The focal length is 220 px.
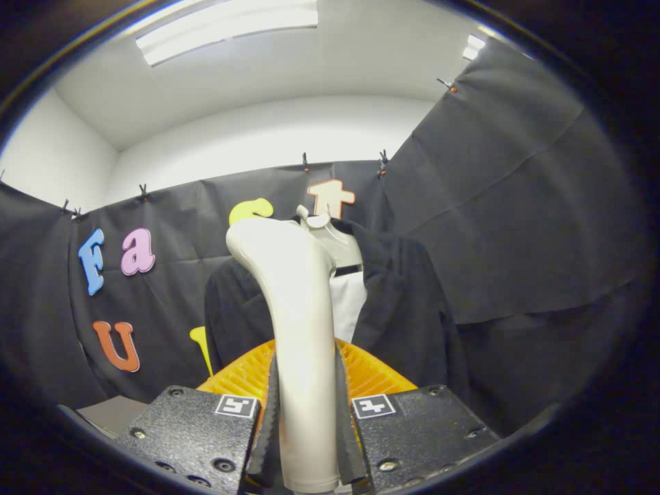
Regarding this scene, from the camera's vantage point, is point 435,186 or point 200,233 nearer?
point 435,186

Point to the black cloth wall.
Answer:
[519, 205]

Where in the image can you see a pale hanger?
[337,240]

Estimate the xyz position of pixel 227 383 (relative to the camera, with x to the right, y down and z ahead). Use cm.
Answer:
(-4.4, 6.9, 7.2)

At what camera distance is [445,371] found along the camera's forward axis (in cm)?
28.8

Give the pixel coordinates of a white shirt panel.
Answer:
(348,302)

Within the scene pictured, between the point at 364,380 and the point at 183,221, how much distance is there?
983 mm

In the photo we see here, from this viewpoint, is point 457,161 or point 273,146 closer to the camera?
point 457,161

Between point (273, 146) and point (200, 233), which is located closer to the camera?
point (200, 233)

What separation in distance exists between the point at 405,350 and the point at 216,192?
96.7 cm

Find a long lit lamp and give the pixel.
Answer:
(226,31)

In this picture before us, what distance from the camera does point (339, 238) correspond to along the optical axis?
38.9 cm

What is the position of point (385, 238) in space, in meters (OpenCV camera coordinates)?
(0.105, -0.019, 0.412)

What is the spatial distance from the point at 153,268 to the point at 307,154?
1014 mm

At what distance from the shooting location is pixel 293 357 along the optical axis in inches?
3.69

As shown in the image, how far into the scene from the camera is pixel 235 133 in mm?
1299

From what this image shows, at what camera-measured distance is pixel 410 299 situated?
341 millimetres

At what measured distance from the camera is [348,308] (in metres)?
0.328

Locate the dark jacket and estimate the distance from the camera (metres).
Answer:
(408,302), 0.337 metres

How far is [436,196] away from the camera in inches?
26.73

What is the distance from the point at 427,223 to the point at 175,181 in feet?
3.895

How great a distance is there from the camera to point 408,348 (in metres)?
0.302

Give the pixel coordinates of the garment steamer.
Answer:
[295, 330]
